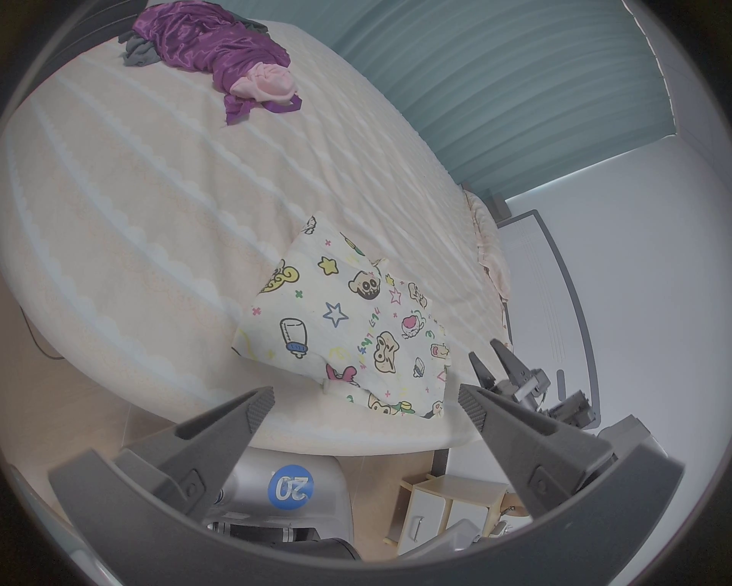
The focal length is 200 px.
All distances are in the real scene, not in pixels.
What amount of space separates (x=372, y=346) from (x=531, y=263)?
139.5 cm

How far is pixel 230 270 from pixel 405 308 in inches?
8.73

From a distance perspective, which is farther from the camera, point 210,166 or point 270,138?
point 270,138

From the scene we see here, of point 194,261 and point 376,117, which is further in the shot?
point 376,117

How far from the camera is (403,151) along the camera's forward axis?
2.031 feet

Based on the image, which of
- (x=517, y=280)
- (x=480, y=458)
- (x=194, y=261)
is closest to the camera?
(x=194, y=261)

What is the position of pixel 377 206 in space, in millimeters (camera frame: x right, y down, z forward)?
(26, -175, 379)

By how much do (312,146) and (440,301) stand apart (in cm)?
42.6

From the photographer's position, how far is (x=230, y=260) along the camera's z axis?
17.1 cm

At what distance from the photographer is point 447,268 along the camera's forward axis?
548 mm

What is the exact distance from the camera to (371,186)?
38.8 centimetres

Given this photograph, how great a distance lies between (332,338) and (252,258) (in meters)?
0.118

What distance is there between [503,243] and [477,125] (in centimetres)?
89.7

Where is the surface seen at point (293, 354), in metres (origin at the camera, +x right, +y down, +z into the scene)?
(-0.061, 0.053, 0.158)

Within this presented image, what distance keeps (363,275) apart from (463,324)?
16.80 inches

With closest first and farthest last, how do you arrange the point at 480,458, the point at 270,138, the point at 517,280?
the point at 270,138
the point at 480,458
the point at 517,280

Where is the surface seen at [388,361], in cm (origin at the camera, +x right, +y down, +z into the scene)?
(2.8, 8.1, 22.6)

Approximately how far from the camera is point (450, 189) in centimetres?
94.9

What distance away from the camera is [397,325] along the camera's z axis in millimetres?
261

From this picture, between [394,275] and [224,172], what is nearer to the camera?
[224,172]

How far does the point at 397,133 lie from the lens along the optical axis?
2.186 feet

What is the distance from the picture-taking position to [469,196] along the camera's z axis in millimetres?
1188

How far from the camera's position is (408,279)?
380 millimetres
